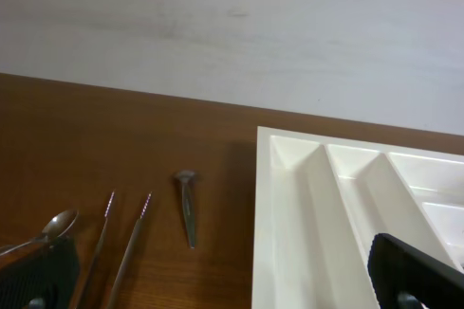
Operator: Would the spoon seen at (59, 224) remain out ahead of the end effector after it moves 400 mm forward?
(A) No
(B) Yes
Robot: (A) No
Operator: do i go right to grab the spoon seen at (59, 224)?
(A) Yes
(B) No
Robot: (B) No
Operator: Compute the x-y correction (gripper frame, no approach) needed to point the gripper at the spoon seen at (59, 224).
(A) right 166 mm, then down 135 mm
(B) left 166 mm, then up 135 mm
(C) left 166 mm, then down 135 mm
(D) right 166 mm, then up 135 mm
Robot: (C) left 166 mm, then down 135 mm
